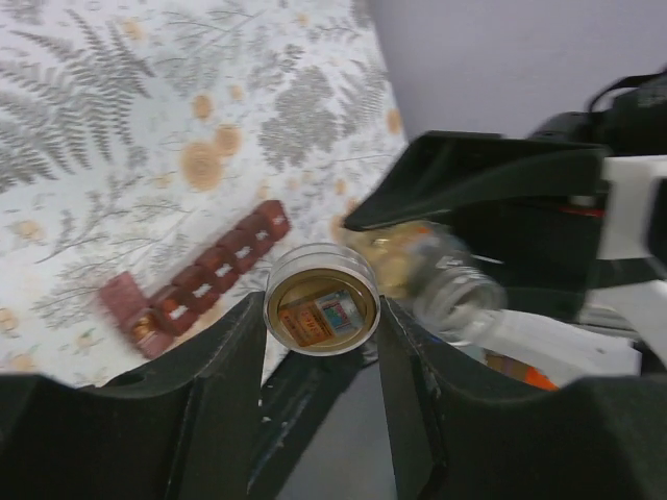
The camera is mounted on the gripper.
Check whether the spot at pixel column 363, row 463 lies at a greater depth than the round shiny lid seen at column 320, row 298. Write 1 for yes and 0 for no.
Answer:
1
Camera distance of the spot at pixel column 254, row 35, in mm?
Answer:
about 425 millimeters
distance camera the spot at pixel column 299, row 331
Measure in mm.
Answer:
about 142 millimeters
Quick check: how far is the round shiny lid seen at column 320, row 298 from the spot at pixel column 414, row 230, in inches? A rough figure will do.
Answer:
about 4 inches
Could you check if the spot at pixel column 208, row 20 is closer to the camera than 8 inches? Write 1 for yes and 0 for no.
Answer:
0
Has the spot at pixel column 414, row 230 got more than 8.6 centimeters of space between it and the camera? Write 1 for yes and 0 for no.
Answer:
1
